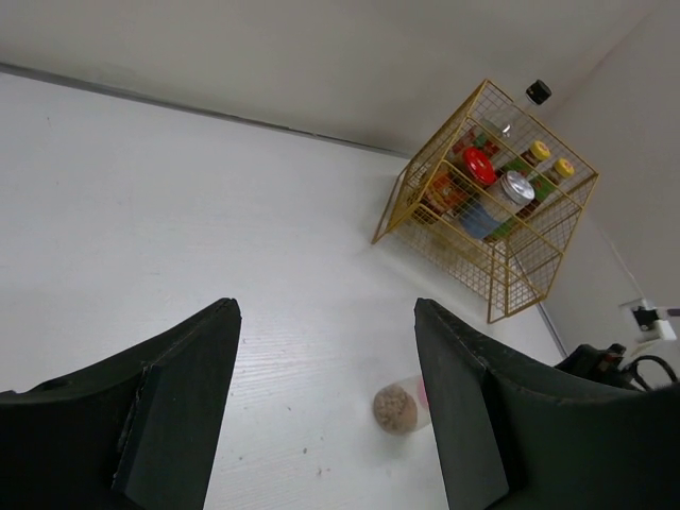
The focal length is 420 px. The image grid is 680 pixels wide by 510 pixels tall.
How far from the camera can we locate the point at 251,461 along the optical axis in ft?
1.336

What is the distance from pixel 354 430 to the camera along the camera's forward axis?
18.94 inches

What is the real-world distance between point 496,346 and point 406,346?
0.506m

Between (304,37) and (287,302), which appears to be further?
(304,37)

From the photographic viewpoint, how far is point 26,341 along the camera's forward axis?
1.198 ft

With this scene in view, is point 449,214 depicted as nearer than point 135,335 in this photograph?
No

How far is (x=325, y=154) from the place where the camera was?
729 millimetres

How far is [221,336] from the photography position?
0.415 feet

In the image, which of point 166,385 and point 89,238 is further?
point 89,238

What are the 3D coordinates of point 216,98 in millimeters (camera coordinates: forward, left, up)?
(644, 197, 253)

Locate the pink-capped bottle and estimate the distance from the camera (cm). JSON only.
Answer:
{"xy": [400, 408], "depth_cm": 51.8}

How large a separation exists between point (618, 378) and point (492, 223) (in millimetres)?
326

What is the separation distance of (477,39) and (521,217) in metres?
0.309

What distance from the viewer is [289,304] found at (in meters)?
0.526

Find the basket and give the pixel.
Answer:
(425, 170)

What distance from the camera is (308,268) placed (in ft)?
1.883

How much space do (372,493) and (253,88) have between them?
0.588 metres

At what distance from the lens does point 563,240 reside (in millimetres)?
693

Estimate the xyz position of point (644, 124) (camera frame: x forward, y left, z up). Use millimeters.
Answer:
(745, -547, 247)
